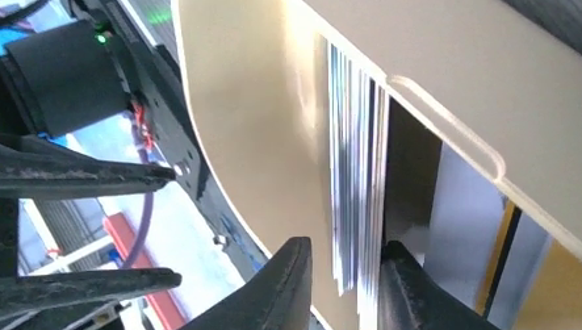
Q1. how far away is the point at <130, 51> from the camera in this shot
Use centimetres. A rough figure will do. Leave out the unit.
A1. 35

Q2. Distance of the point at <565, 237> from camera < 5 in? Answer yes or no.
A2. yes

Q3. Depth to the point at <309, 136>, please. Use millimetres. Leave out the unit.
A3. 200

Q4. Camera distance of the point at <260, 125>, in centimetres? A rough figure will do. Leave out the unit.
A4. 19

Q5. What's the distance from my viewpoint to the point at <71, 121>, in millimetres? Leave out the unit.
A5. 356

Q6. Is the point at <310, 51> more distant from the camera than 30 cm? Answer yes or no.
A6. no

